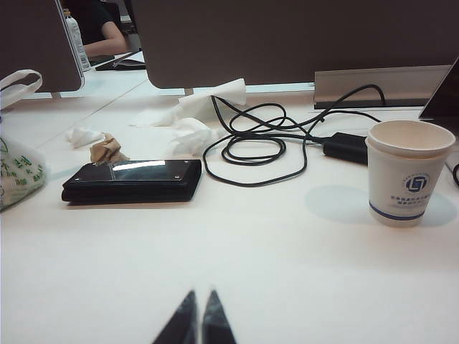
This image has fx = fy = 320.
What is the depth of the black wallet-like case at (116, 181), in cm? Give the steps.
Real size ≈ 18.1 cm
Opposite edges: (63, 183), (200, 180)
Size in pixels = √((200 − 63)² + (183 − 180)²) = 137 px
Depth = focal length × real size / size in pixels = 320 × 18.1 / 137 = 42.3 cm
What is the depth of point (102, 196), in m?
0.43
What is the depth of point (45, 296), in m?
0.30
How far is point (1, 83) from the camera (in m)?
0.41
